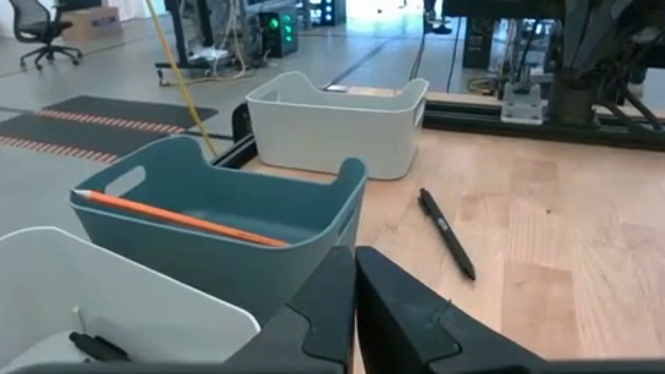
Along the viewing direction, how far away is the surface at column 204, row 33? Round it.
Estimated at 4.70 m.
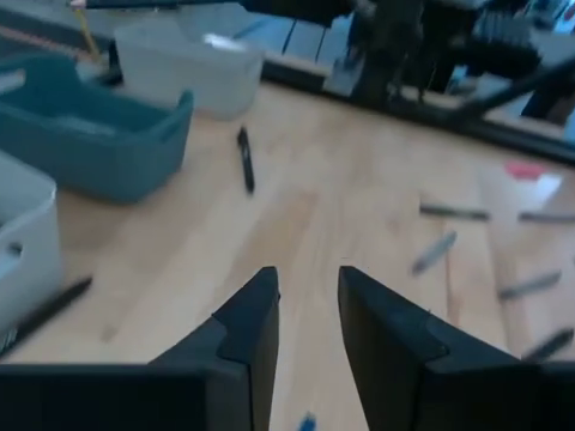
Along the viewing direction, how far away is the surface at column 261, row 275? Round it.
Estimated at 0.10 m.
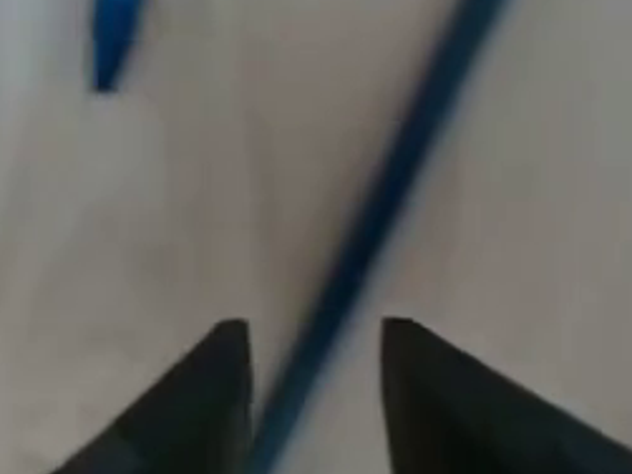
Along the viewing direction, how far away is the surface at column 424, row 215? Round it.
Estimated at 0.14 m.
